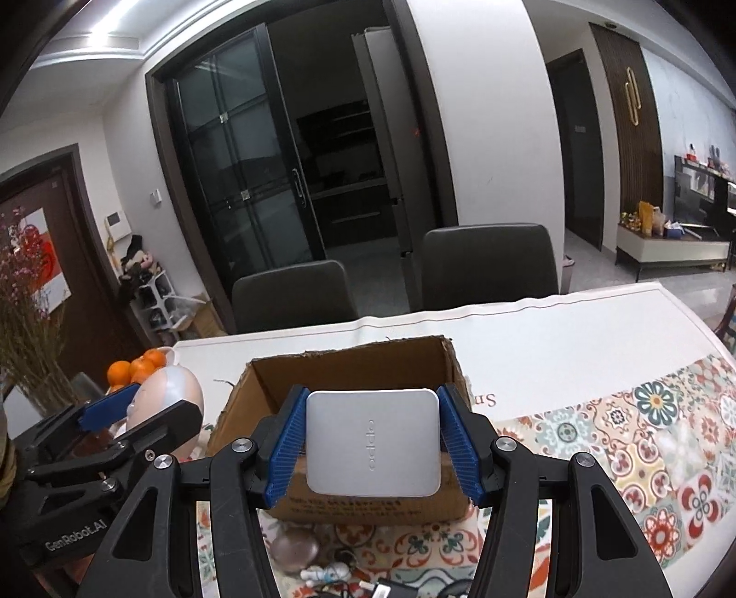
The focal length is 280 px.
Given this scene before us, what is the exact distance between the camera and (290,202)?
4.602 feet

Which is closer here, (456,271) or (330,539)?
(330,539)

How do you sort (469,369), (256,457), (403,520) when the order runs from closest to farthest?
(256,457) < (403,520) < (469,369)

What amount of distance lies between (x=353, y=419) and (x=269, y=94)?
5.278 ft

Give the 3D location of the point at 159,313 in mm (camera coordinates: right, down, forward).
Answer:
(-1441, -27, 1526)

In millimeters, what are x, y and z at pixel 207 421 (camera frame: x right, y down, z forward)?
(-311, 198, 445)

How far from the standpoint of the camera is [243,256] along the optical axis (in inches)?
63.90

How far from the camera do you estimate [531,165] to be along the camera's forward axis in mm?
1056

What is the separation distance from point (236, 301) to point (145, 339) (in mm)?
1516

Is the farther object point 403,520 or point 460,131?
point 460,131

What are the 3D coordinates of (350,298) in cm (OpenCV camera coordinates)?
(-5.3, -4.4, 68.1)

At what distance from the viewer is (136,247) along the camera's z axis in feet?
4.736

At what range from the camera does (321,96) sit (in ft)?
8.199

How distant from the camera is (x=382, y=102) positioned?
116.4cm

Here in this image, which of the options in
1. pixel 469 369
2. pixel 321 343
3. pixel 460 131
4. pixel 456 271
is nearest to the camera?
pixel 469 369

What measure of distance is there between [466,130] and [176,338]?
2101mm

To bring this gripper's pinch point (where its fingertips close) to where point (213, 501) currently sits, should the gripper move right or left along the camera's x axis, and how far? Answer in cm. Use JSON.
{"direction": "left", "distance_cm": 4.0}

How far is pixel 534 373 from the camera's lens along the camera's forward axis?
1.274ft

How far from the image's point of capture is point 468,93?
913 millimetres

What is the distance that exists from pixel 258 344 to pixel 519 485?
660 millimetres

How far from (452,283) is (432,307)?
8.8cm

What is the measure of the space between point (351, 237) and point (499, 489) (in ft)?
11.275

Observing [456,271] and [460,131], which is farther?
[460,131]

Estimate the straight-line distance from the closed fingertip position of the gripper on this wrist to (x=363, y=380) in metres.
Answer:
0.179

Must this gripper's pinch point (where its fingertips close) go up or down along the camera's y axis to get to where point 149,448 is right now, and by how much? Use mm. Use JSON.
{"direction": "down", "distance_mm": 17}

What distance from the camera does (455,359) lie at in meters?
0.248

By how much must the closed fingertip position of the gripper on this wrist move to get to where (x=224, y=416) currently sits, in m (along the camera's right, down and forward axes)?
(-0.151, 0.065, 0.119)
